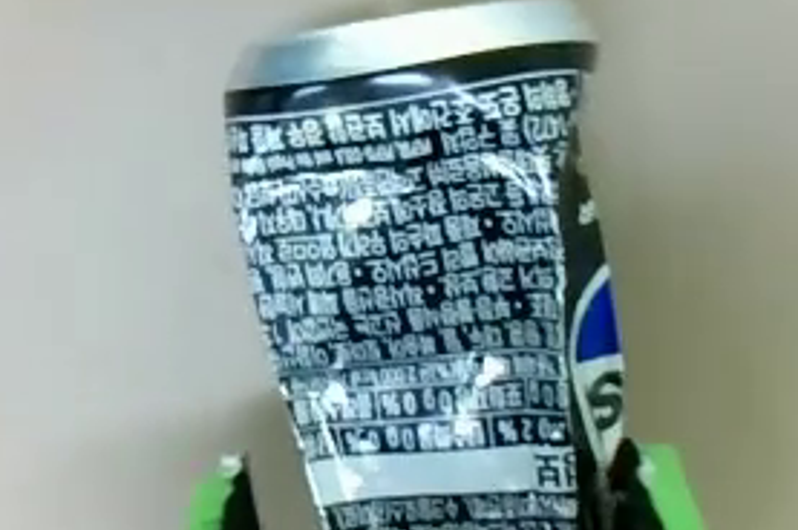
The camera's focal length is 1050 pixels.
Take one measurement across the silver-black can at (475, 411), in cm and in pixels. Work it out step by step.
Physical span: about 4.2 cm
Endpoints: (295, 427), (620, 399)
Apparent span = sqrt((620 - 295)^2 + (427 - 399)^2) = 326 px
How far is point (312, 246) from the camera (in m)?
0.124
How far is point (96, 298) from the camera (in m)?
0.167
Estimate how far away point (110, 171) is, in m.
0.164
